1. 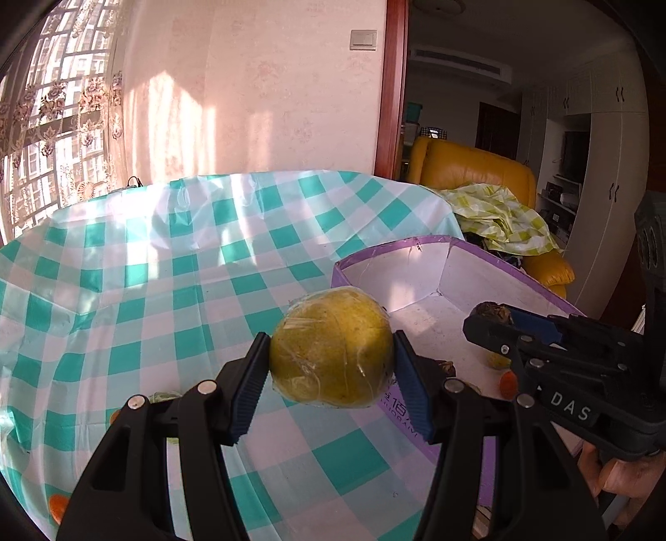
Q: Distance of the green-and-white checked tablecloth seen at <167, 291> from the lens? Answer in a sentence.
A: The depth is 399 millimeters.
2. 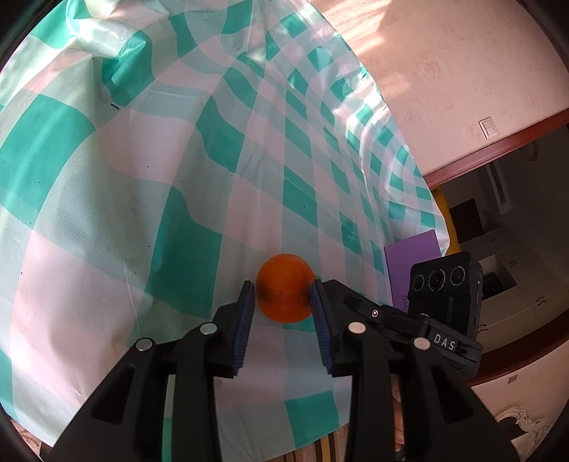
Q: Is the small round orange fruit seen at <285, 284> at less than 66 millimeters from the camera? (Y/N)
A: N.
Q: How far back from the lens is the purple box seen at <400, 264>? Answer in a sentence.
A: It's 399 millimeters away.
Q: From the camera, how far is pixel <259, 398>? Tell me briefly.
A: 110 millimeters, roughly.
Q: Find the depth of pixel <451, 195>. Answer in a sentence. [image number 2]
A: It's about 3781 millimeters away.
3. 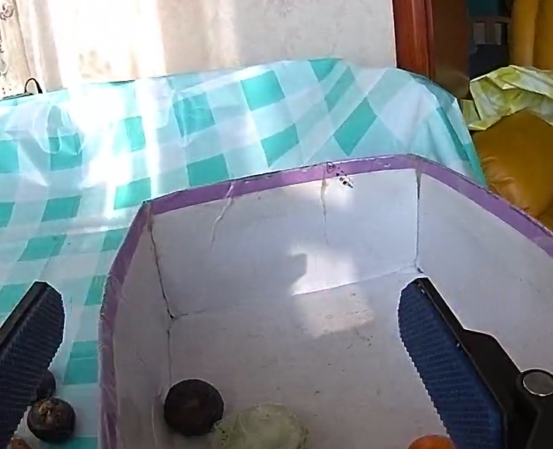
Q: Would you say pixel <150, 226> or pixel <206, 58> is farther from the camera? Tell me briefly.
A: Pixel <206, 58>.
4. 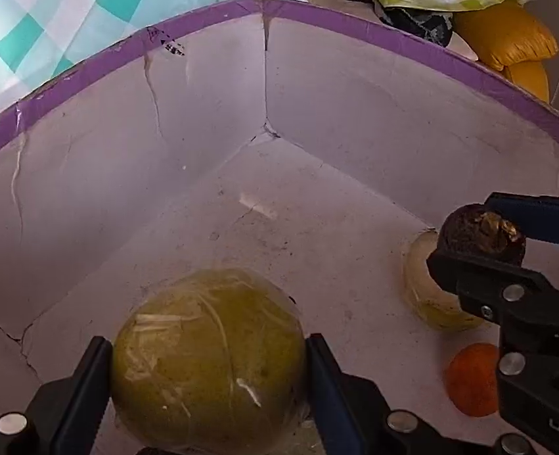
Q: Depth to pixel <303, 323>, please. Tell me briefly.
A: Looks like 220 millimeters.
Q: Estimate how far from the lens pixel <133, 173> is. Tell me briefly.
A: 231 millimeters from the camera.
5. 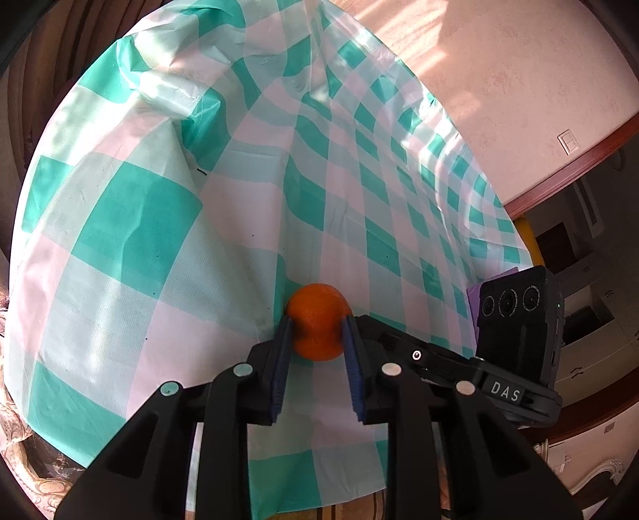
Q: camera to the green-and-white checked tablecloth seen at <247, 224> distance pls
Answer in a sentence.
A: The green-and-white checked tablecloth seen at <247, 224> sits about 149 millimeters away.
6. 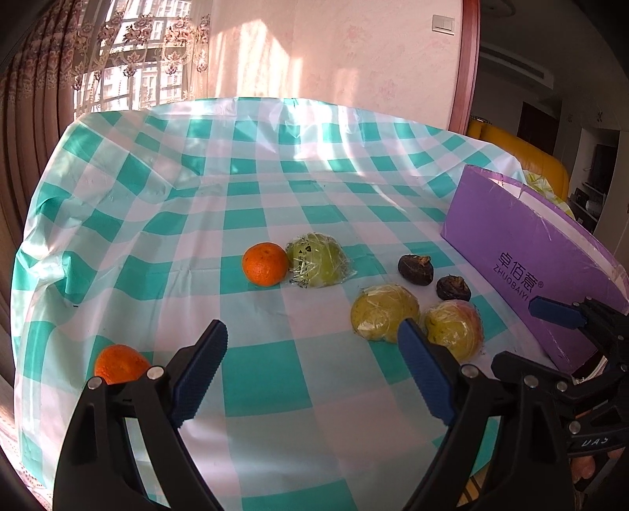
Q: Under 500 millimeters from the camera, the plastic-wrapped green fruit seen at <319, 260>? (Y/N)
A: Y.
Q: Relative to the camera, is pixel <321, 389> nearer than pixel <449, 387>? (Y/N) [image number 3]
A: N.
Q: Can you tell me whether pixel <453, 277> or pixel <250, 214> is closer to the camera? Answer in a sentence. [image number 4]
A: That would be pixel <453, 277>.
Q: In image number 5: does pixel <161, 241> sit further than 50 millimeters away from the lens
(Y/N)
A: Y.
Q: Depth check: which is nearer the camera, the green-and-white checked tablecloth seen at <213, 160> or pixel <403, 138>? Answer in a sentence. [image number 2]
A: The green-and-white checked tablecloth seen at <213, 160> is closest.
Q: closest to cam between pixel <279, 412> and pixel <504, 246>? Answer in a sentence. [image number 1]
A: Pixel <279, 412> is closest.
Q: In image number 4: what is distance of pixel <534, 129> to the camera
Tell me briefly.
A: About 184 millimeters.
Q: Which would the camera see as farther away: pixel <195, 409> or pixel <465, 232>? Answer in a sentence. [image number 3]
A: Pixel <465, 232> is more distant.
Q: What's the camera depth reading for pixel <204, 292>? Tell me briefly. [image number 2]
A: About 117 millimeters.
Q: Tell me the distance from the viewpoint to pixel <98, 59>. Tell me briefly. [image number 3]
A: Depth: 1160 millimeters.
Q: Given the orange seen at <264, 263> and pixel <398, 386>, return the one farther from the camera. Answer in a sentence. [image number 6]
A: The orange seen at <264, 263> is deeper.
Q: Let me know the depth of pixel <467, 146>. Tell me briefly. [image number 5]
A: Around 573 millimeters.
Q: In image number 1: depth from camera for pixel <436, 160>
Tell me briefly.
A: Maybe 1283 millimeters.
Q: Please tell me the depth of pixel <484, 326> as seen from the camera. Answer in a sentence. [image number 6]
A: The depth is 201 millimeters.
